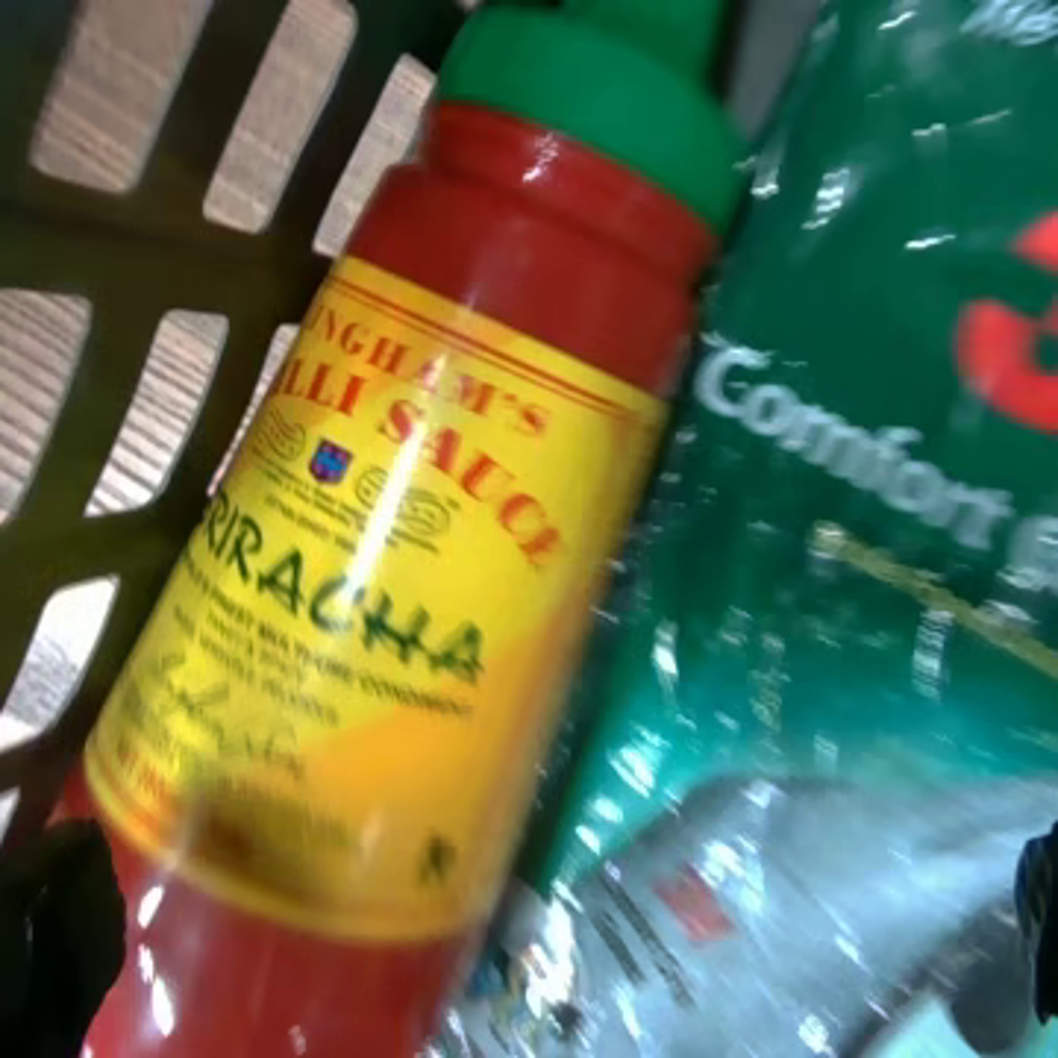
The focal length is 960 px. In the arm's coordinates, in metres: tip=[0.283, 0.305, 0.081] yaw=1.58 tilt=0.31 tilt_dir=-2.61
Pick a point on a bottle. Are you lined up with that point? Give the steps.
Bottle: pixel (304, 780)
Where the gripper would land: (631, 694)
Gap right in the image ≈ -0.033 m
Gap up in the image ≈ 0.003 m
Image right, in the arm's axes = (cos(yaw), sin(yaw)) = (cos(1.58), sin(1.58)) = (-0.009, 1.000)
Image up, in the arm's axes = (-sin(yaw), cos(yaw)) = (-1.000, -0.009)
Move = gap right * image right + gap up * image up = -0.033 * (-0.009, 1.000) + 0.003 * (-1.000, -0.009) = (-0.003, -0.033) m
New position = tip + move = (0.283, 0.305) + (-0.003, -0.033) = (0.280, 0.272) m
Distance to move = sqrt((-0.003)^2 + (-0.033)^2) = 0.033 m
Lined up (within 0.02 m)? 0.033 >= 0.02, so no
